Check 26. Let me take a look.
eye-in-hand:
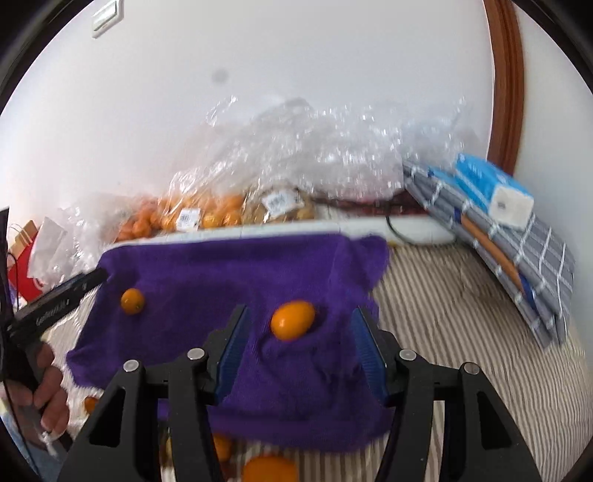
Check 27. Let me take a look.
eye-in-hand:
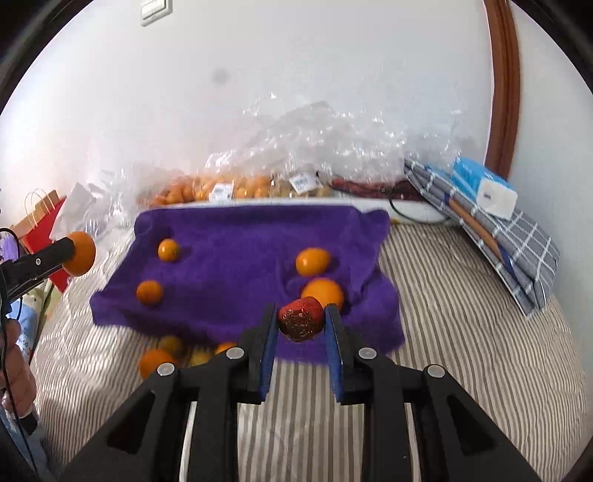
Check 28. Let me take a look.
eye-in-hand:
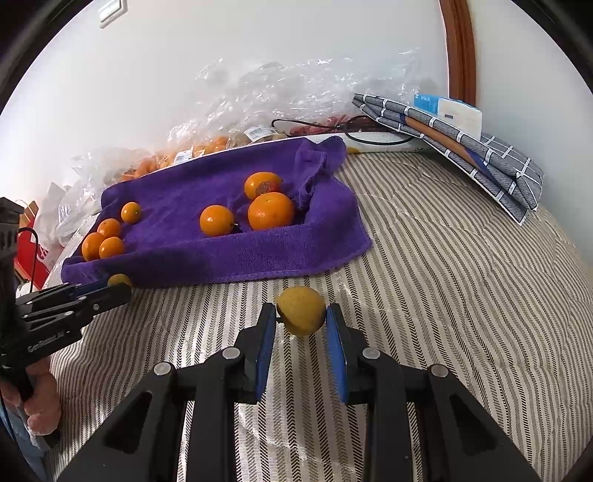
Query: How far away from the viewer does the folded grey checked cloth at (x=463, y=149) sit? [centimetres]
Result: 20.0
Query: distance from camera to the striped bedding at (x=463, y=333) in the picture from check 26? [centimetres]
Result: 18.0
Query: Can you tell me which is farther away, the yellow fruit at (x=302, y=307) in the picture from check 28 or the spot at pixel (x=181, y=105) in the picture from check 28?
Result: spot at pixel (x=181, y=105) in the picture from check 28
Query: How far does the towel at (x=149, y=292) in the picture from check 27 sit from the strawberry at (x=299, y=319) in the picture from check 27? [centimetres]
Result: 21.9
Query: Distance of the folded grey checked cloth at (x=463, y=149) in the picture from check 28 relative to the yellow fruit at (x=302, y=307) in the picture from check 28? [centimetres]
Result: 25.9
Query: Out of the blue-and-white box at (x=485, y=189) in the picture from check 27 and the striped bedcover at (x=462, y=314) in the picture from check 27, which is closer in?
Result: striped bedcover
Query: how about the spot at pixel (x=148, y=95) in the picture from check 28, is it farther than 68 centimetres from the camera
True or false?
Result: false
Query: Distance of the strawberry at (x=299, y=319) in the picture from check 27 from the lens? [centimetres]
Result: 10.9
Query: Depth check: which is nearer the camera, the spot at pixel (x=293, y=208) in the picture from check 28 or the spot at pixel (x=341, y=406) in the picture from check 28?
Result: spot at pixel (x=341, y=406) in the picture from check 28
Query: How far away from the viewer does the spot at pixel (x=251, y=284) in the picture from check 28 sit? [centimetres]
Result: 17.2
